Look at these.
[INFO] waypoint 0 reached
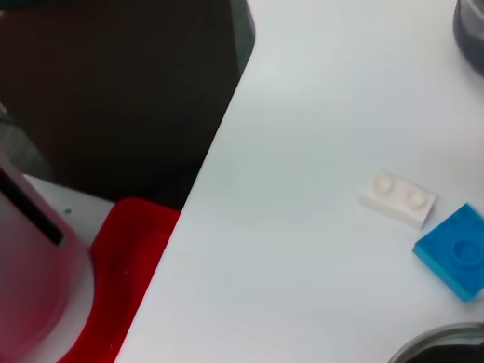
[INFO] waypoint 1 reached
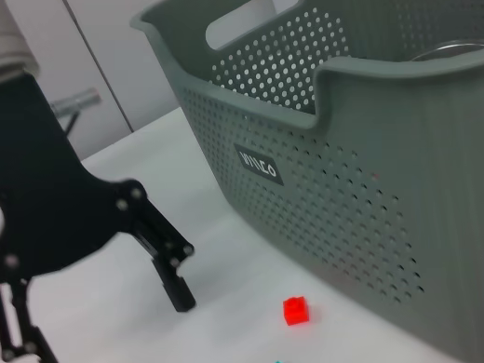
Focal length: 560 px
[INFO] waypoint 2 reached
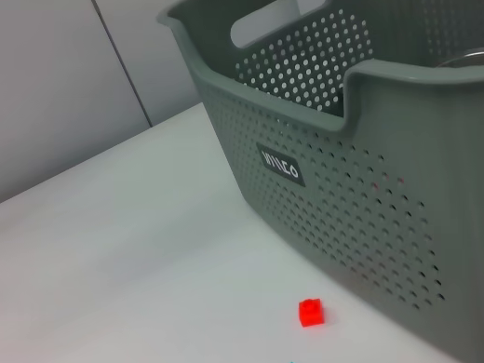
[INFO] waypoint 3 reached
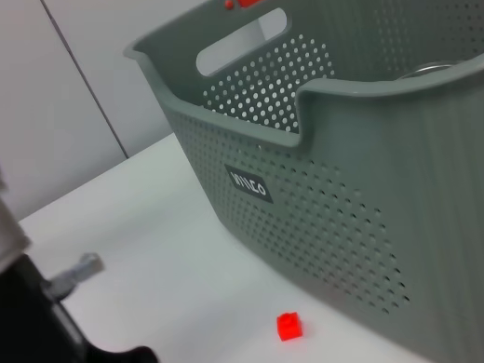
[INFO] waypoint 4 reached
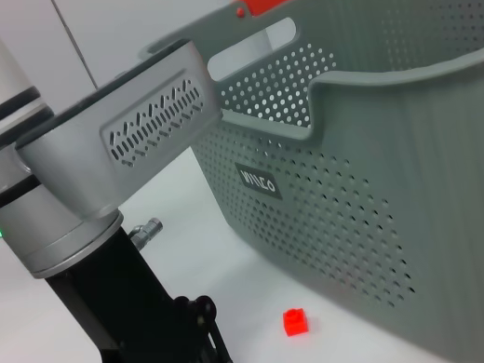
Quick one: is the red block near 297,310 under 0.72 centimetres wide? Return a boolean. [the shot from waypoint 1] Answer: False
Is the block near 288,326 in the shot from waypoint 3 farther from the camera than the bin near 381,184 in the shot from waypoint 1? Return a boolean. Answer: True
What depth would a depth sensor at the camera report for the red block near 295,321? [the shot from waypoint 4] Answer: 40.6 centimetres
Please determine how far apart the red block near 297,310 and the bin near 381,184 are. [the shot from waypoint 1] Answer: 15.2 centimetres
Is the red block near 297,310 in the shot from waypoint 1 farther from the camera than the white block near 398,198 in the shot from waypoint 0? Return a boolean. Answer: True
